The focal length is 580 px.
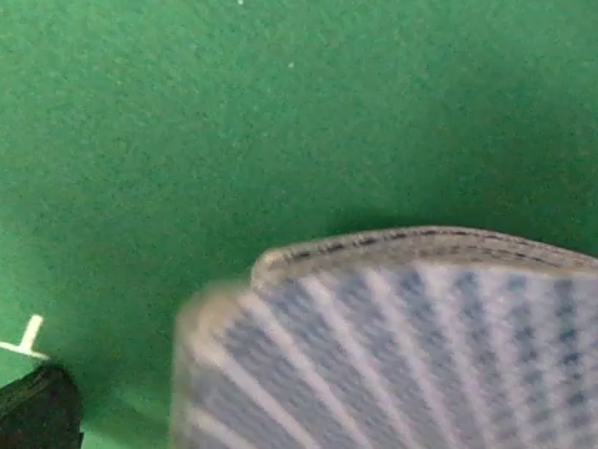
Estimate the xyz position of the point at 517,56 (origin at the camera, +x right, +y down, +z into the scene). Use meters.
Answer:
(0.023, -0.018, 0.058)

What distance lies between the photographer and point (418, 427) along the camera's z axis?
0.275 feet

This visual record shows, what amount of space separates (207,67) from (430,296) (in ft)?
0.126

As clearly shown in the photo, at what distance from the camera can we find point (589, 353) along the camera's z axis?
7.3cm

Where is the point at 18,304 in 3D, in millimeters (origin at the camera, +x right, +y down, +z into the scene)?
(-40, 11, 86)

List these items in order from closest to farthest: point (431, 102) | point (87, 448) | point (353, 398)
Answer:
point (431, 102) < point (353, 398) < point (87, 448)

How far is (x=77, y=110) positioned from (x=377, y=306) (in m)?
0.043

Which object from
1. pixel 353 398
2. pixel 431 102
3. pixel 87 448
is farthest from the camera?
pixel 87 448

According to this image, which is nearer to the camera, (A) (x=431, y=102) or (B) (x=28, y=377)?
(A) (x=431, y=102)

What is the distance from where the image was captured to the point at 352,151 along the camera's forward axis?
66 millimetres

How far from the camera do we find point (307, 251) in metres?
0.076

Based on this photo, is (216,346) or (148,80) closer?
(148,80)

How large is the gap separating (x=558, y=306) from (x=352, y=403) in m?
0.032

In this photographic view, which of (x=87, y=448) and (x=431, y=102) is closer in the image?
(x=431, y=102)

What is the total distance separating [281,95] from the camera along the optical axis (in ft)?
0.205

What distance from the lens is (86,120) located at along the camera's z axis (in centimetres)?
6.6

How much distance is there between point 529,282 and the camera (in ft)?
0.229

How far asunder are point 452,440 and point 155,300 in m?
0.047

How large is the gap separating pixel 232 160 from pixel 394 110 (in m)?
0.020

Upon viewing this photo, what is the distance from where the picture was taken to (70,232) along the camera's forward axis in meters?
0.077

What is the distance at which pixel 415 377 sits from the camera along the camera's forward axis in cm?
7.9

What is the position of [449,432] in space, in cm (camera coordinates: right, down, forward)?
(2.2, 3.0, 8.3)
